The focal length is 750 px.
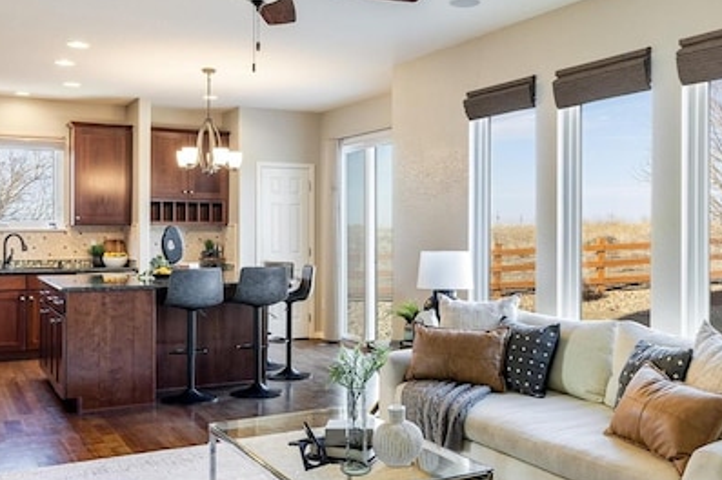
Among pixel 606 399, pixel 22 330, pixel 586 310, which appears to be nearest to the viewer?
pixel 606 399

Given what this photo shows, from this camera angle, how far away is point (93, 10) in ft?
16.4

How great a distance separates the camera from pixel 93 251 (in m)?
8.45

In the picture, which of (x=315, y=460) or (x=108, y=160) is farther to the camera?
(x=108, y=160)

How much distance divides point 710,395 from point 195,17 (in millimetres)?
3940

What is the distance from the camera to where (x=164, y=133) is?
878 centimetres

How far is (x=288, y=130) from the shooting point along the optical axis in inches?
361

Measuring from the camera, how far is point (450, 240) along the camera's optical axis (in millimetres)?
5790

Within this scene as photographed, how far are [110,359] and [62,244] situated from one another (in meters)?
3.49

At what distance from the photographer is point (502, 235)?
542 cm

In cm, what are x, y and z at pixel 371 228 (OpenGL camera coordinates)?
(13, 13, -860)

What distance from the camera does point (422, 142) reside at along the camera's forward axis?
6.11 metres

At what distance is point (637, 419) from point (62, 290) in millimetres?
4146

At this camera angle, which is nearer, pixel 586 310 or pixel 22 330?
pixel 586 310

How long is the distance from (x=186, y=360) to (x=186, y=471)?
214 cm

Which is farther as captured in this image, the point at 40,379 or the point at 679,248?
the point at 40,379

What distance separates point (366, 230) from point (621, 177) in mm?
4469

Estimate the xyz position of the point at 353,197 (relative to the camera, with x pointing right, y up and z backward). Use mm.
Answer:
(-80, 501, -8933)

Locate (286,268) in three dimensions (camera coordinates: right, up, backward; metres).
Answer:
(-0.63, -0.24, -6.39)

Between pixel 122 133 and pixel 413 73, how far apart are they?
4000 mm

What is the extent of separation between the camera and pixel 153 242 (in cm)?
893

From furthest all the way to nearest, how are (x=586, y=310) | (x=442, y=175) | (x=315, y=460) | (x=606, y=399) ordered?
(x=442, y=175)
(x=586, y=310)
(x=606, y=399)
(x=315, y=460)

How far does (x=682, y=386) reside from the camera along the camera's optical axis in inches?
119
